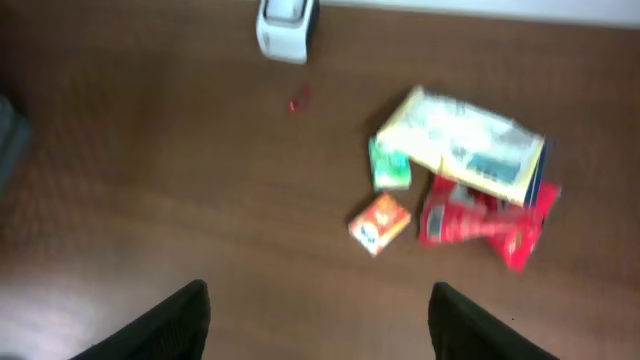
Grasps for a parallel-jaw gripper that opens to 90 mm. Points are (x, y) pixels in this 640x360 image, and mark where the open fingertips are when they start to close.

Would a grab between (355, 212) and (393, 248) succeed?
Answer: Yes

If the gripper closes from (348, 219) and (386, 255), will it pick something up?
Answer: Yes

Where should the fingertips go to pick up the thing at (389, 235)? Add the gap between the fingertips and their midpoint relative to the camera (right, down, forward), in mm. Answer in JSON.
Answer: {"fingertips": [[361, 208], [397, 244]], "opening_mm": 72, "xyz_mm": [90, 69, 473]}

